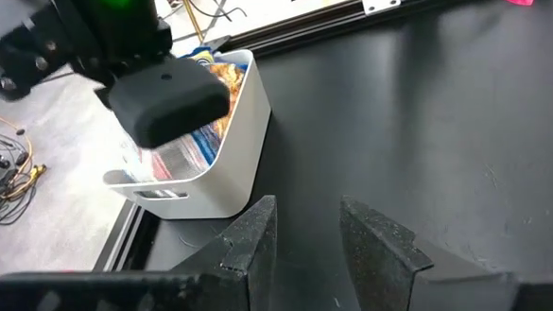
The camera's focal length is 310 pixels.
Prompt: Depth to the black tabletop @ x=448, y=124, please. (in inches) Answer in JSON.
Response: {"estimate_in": 11.7}

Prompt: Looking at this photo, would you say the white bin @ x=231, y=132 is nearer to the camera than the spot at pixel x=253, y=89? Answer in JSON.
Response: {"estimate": true}

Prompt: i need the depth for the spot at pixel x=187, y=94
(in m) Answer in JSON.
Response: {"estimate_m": 0.165}

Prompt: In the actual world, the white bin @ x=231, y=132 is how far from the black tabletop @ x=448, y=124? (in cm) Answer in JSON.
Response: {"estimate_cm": 21.3}

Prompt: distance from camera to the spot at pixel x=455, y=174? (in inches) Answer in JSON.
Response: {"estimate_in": 10.4}

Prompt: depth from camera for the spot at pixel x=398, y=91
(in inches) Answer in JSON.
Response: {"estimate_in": 13.8}

